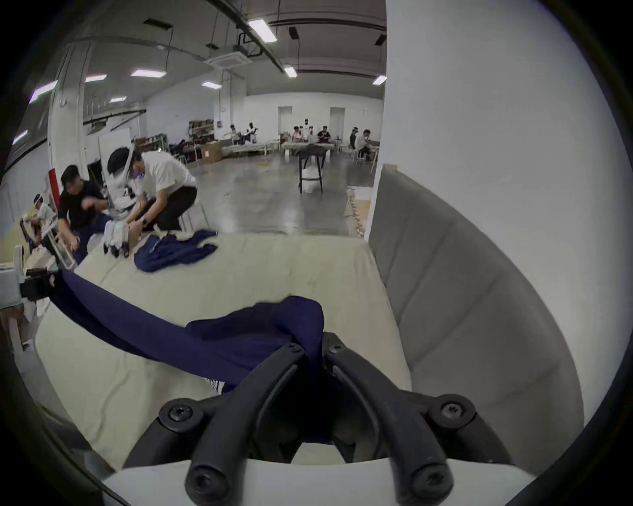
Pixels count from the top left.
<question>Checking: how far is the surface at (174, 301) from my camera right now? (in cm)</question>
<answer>Approximately 52.7 cm.</answer>
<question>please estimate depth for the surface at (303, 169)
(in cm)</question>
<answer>Approximately 283.2 cm.</answer>
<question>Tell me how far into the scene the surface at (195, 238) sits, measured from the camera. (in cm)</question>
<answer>81.1 cm.</answer>
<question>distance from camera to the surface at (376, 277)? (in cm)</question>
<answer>69.1 cm or so.</answer>
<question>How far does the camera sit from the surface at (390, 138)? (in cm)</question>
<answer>About 82.3 cm.</answer>
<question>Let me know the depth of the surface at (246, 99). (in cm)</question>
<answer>525.5 cm from the camera.</answer>
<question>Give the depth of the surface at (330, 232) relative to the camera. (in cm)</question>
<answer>The surface at (330, 232) sits about 197.1 cm away.</answer>
